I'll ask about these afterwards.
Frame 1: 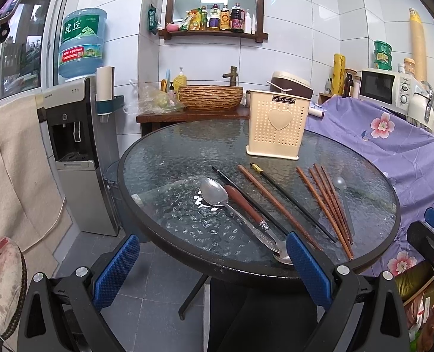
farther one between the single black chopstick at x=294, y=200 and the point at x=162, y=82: point at x=162, y=82
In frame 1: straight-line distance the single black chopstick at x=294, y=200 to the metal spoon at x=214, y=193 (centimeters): 12.9
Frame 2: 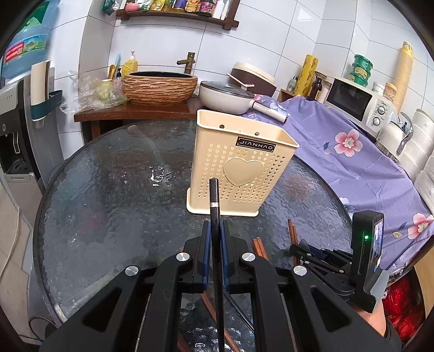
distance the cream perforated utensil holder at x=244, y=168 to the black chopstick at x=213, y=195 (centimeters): 12.1
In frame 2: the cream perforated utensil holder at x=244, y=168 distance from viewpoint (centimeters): 22.4
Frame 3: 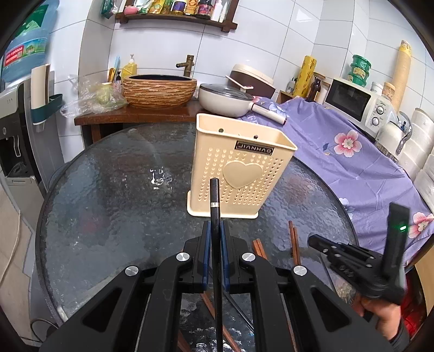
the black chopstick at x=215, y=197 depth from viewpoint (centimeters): 11.3
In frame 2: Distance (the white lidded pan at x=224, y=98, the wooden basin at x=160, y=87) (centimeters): 28.7
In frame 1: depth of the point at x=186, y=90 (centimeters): 89.4
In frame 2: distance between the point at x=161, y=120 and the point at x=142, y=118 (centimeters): 13.2
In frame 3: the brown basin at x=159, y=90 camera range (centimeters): 59.4
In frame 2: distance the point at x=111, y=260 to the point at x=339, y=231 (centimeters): 47.3
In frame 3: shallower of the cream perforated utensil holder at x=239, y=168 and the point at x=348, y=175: cream perforated utensil holder at x=239, y=168
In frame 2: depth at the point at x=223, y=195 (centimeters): 26.0
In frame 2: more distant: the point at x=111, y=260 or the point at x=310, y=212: point at x=310, y=212
